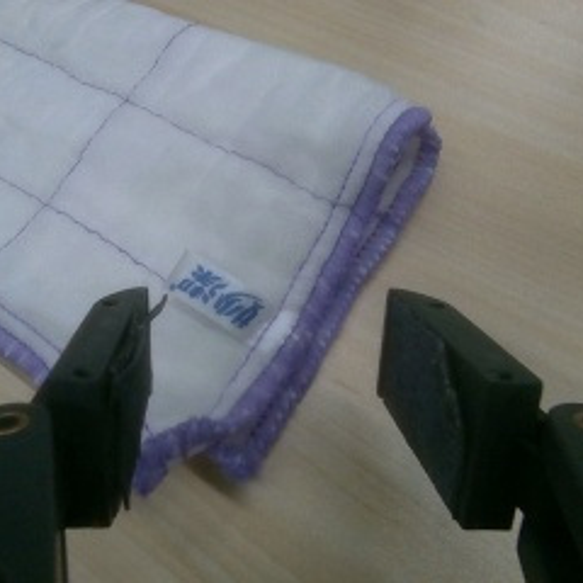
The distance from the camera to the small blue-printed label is 150 millimeters.
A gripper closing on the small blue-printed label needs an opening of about 13 millimeters.
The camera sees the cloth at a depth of 183 millimeters.
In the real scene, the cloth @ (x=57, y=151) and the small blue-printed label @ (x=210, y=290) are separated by 79 millimeters, point to point.
